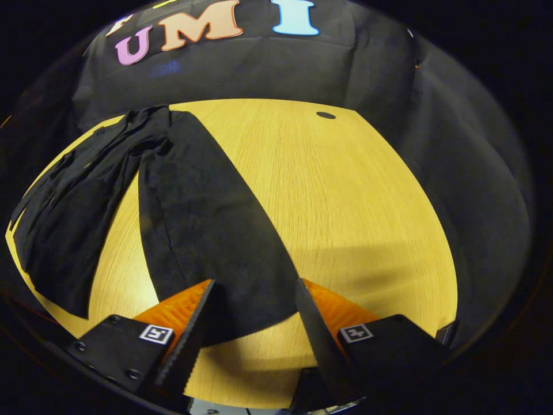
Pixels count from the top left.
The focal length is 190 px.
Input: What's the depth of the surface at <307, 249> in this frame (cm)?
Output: about 16.8 centimeters
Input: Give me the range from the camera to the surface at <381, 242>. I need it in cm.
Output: about 18.2 centimeters
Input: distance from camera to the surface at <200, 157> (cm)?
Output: about 25.3 centimeters
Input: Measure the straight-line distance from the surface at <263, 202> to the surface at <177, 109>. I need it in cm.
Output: about 52.4 centimeters
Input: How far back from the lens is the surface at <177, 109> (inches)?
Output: about 18.3 inches
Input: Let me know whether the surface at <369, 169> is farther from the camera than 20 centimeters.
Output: yes
